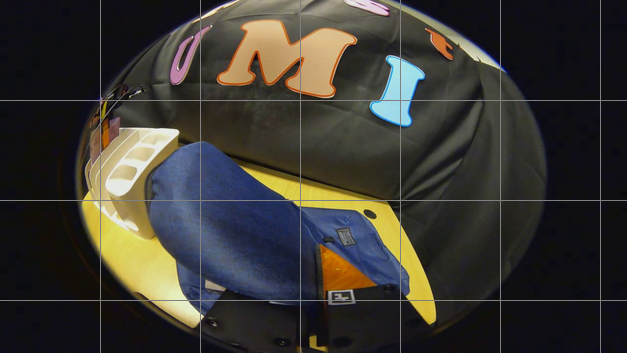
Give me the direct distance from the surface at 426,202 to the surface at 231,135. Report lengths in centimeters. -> 91.1
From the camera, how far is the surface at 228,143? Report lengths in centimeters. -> 47.8
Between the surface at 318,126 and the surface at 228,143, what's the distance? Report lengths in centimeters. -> 32.0
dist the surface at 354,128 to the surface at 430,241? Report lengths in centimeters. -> 77.1
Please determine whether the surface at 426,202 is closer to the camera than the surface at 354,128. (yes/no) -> no
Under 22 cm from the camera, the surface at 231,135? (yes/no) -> no
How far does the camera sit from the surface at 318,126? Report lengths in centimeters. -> 45.2
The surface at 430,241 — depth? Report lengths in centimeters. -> 62.1
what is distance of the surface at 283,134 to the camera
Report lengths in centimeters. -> 46.6
